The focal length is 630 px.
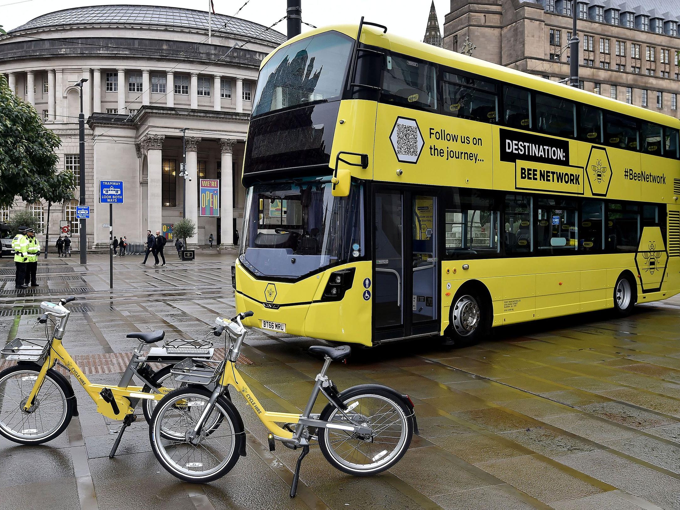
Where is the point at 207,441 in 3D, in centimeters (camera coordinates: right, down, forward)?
(-94, 133, 449)

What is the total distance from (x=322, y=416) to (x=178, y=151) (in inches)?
2552

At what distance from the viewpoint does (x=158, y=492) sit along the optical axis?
4.39 m

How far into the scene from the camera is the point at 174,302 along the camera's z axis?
54.0 ft

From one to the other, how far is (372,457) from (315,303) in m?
3.88

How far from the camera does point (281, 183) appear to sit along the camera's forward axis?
9.27 m

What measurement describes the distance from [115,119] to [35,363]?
6378 centimetres

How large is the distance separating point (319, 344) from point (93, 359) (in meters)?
3.71

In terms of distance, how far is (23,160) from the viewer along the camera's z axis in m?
37.1

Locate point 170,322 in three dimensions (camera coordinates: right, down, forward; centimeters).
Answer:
(-342, 136, 1270)

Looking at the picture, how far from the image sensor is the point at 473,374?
27.5 ft

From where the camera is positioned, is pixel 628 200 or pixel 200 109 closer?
pixel 628 200

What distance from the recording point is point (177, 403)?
179 inches

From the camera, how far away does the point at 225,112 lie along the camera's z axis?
59.2m

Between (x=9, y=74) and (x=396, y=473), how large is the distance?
258 ft

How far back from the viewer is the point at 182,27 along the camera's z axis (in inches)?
2893

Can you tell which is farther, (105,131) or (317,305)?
(105,131)

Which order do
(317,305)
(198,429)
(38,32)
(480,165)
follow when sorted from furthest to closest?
(38,32)
(480,165)
(317,305)
(198,429)

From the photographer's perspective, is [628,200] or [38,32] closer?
[628,200]

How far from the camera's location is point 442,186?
31.7 ft

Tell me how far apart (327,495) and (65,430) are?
2.65 meters

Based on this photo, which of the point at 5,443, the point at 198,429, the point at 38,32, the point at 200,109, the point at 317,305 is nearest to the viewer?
the point at 198,429

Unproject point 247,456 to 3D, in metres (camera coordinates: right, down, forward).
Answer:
(-0.77, 1.67, 5.23)
